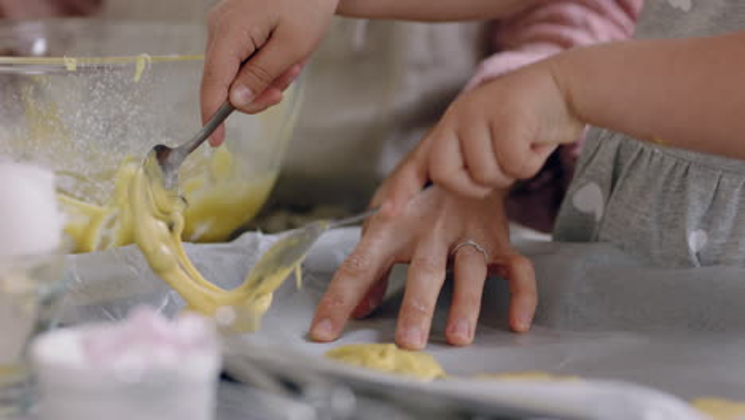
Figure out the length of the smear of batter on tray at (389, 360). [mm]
Approximately 65 mm.
